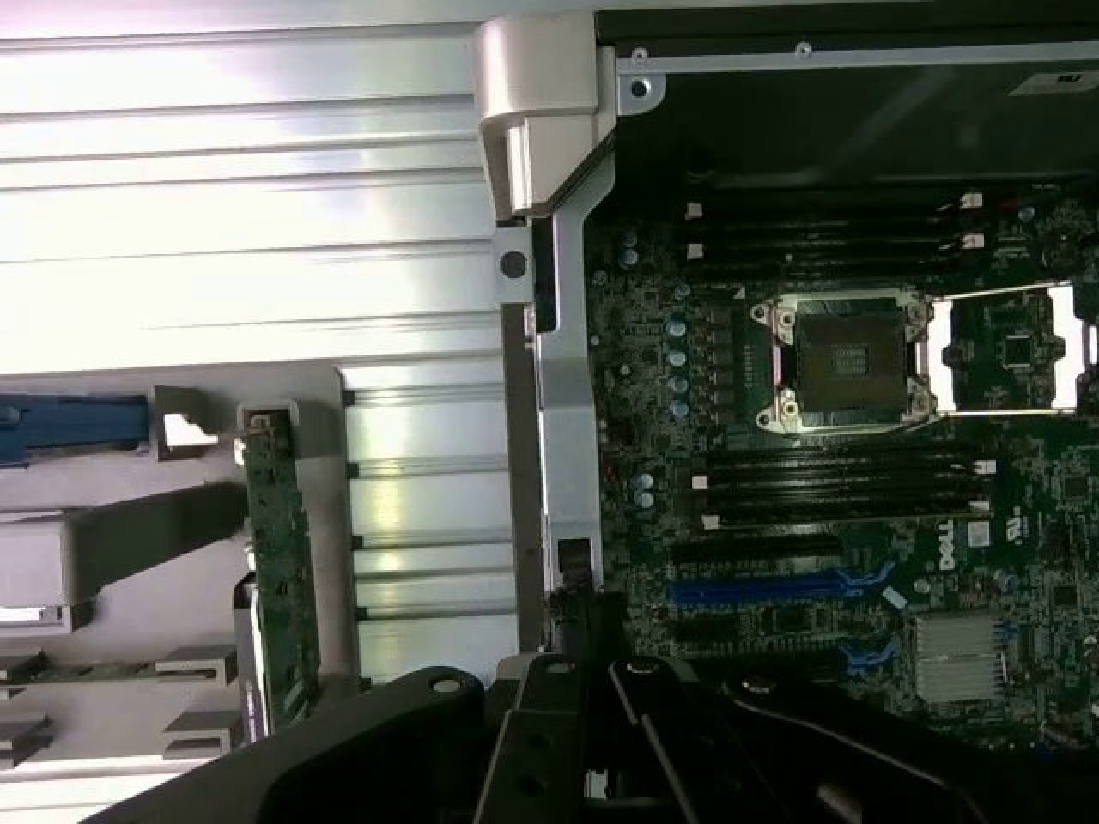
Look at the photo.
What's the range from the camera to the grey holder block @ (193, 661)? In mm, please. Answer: ~342mm
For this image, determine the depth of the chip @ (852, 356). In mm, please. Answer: ~354mm
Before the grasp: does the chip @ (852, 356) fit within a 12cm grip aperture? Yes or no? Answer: yes
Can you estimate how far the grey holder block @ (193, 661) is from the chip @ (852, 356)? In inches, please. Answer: ~14.8in
